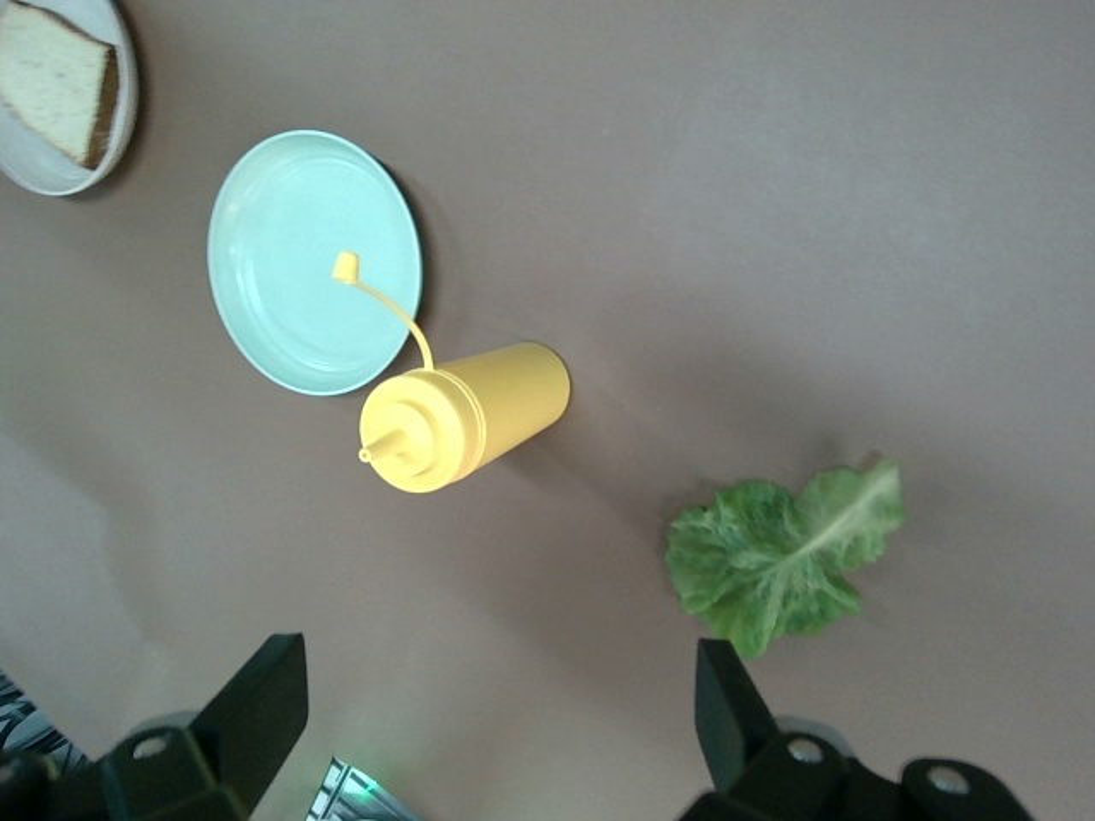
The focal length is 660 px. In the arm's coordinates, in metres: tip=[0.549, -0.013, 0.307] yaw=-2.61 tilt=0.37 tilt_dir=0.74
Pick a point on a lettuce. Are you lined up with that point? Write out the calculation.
Lettuce: at (781, 555)
Going straight down, the gripper lands at: (694, 417)
Error right in the image ≈ 0.061 m
Error up in the image ≈ -0.085 m
Image right, in the arm's axes = (cos(yaw), sin(yaw)) = (cos(-2.61), sin(-2.61)) = (-0.862, -0.507)
Image up, in the arm's axes = (-sin(yaw), cos(yaw)) = (0.507, -0.862)
Move = error right × image right + error up × image up = 0.061 × (-0.862, -0.507) + (-0.085) × (0.507, -0.862) = (-0.096, 0.042) m
Target = tip + move = (0.549, -0.013) + (-0.096, 0.042) = (0.453, 0.029) m
Distance to move = √((-0.096)² + 0.042²) = 0.105 m
Lined up (within 0.02 m)? 0.105 ≥ 0.02, so no
